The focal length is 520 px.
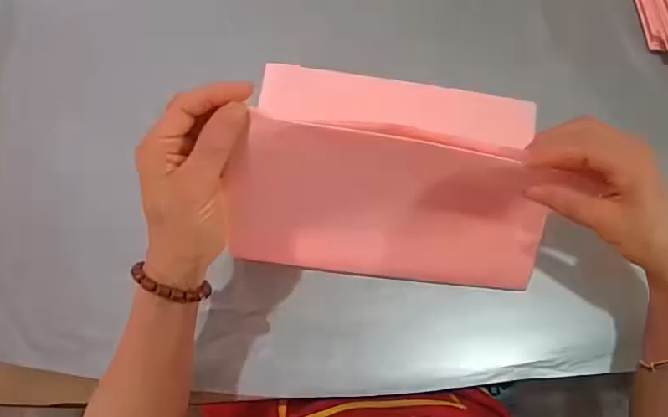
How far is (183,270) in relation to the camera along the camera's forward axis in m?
0.305

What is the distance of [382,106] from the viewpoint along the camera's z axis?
1.390 feet

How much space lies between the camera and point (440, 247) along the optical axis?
0.410 meters

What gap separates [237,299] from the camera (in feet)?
1.414

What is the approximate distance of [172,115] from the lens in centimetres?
28.2

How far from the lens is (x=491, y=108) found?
42.7 centimetres

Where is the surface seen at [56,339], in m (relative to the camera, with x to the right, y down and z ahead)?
(-0.265, 0.127, 0.432)

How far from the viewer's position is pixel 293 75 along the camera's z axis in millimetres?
462

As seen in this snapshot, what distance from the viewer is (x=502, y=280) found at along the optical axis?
0.421 metres

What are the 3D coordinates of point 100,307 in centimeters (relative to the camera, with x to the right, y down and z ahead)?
(-22.0, 9.5, 44.7)

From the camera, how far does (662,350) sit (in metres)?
0.296
